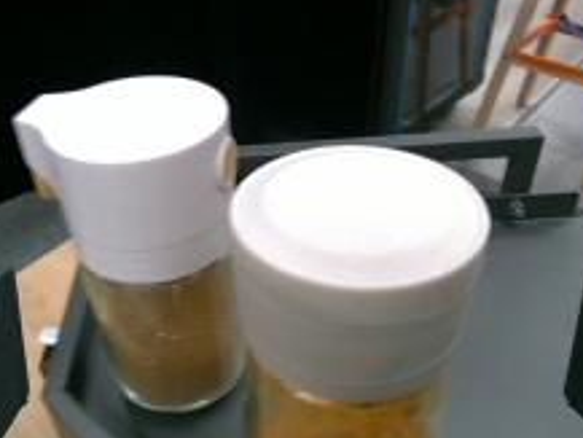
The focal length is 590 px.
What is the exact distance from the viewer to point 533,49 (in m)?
2.295

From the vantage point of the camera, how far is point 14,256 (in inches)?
55.10

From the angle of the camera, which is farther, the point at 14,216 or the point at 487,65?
the point at 487,65

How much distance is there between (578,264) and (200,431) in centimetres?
22.5

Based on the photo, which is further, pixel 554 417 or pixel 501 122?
pixel 501 122

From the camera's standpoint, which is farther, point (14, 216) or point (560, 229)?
point (14, 216)

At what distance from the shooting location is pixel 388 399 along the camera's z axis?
14.3 cm

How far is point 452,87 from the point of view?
92.67 inches

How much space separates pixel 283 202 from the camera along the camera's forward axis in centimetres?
15.2

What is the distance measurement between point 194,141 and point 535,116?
234.2cm

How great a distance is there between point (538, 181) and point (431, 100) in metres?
0.529

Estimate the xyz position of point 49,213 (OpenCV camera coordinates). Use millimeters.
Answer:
(-655, -15, 1538)

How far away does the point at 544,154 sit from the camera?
208.1 cm

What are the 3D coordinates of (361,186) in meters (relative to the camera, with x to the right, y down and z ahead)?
(0.018, -0.008, 0.158)

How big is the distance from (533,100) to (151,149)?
2.475 metres

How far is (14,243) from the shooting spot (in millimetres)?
1441

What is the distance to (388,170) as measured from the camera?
0.540ft

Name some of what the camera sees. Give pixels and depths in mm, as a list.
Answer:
- spout-capped jar (149, 243): 188 mm
